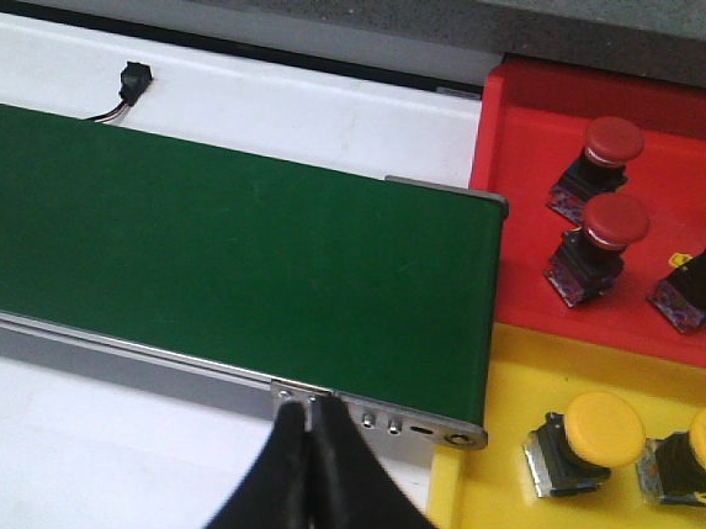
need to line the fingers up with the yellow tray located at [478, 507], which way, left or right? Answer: right
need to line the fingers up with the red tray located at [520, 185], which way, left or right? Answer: right
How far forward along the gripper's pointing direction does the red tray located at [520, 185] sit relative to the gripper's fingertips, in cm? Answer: about 37.3 cm
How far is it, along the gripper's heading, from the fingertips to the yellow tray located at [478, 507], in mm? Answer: about 182 mm
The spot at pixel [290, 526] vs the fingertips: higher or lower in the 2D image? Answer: lower
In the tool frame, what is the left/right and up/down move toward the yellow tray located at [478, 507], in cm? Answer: right by 9.3 cm, down by 17.0 cm
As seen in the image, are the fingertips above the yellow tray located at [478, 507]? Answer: yes
